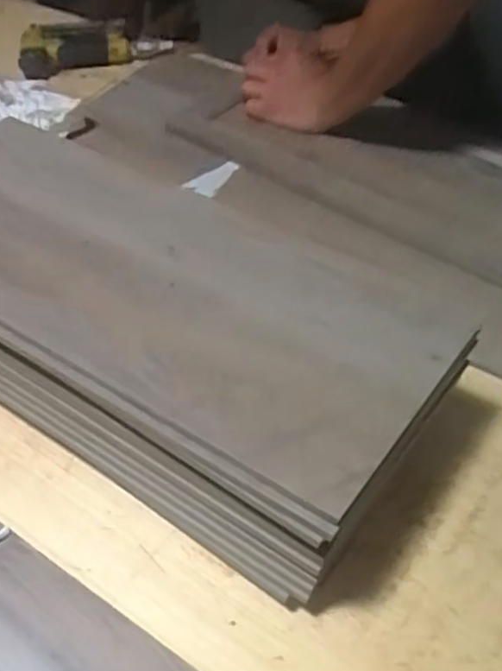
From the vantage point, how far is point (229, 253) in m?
0.60

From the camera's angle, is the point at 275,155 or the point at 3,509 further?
the point at 275,155

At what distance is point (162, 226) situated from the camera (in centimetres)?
60.5

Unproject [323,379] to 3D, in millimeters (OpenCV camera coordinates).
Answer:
(53, 36, 489)

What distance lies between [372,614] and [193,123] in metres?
0.73

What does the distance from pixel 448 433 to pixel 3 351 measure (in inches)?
16.36

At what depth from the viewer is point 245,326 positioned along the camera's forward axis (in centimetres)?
53.2

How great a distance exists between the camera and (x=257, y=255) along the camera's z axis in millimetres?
594

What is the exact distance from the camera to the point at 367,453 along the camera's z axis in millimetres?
439

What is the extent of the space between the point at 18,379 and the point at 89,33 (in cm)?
76.7

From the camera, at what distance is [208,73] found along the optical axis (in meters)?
1.08

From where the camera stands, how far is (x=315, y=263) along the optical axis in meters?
0.58

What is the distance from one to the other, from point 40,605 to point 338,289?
14.19 inches

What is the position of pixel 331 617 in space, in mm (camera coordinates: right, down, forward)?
(69, 230, 489)

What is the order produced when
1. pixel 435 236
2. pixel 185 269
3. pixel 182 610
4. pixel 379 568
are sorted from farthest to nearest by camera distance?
pixel 435 236 → pixel 185 269 → pixel 379 568 → pixel 182 610

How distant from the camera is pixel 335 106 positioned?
0.94 m

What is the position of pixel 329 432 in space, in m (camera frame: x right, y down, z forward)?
(0.055, 0.070, 0.451)

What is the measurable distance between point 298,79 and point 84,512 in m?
0.70

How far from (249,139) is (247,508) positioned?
0.64m

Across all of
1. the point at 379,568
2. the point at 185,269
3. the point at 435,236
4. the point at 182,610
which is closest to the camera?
the point at 182,610

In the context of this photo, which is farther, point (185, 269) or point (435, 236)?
point (435, 236)

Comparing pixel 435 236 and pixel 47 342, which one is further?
pixel 435 236

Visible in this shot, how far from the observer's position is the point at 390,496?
561 mm
